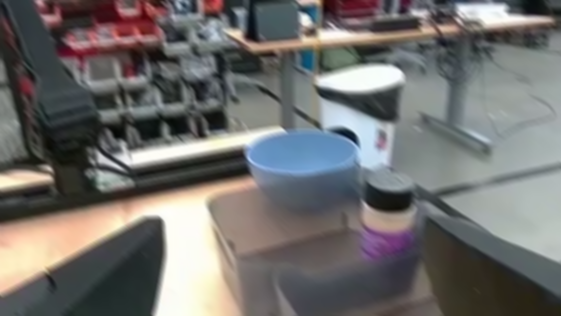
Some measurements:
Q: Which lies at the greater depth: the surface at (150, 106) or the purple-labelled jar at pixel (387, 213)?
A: The surface at (150, 106)
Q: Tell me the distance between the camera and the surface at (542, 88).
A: Around 4.02 metres
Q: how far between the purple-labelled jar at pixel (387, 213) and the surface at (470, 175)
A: Around 2.37 metres
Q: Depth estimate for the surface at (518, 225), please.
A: Around 2.11 metres
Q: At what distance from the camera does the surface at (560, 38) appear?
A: Around 5.64 metres
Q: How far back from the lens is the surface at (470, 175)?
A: Around 2.58 metres
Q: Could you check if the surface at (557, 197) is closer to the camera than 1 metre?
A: No
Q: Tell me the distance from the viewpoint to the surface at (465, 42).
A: Around 2.74 metres
